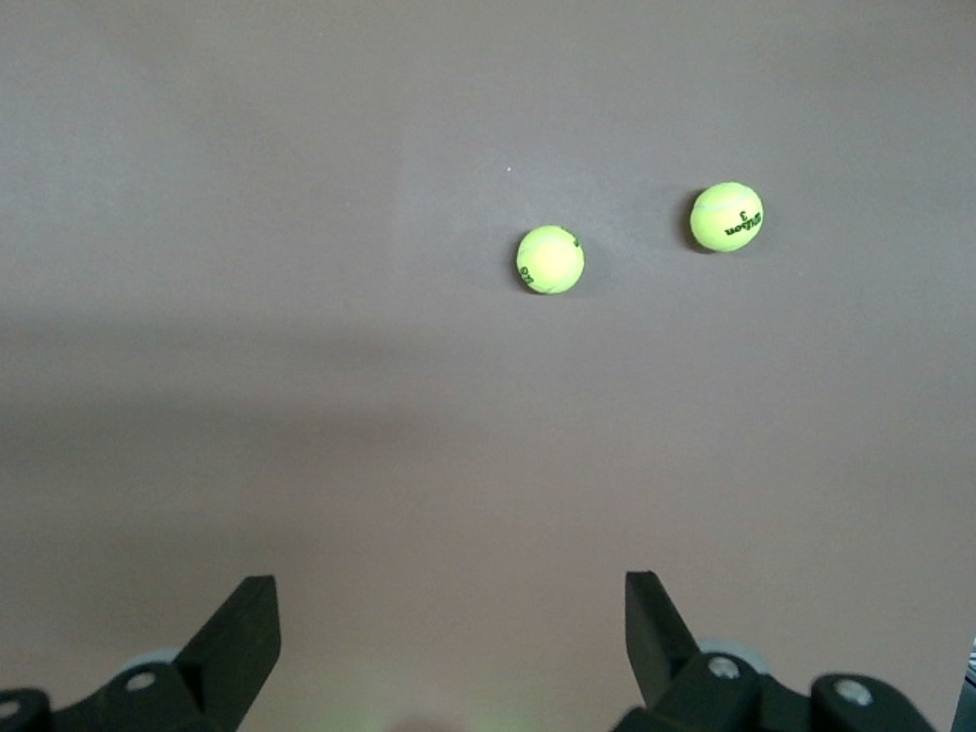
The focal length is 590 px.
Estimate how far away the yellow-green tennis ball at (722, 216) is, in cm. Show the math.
Real span ≈ 6.6 cm
Endpoints: (691, 216), (761, 216)
Apparent span = 761 − 691 = 70 px
Distance from the camera = focal length × real span ÷ apparent span = 590 × 6.6 ÷ 70 = 55.6 cm
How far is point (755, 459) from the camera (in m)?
0.675
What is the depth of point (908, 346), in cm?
66.3
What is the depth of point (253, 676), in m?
0.132
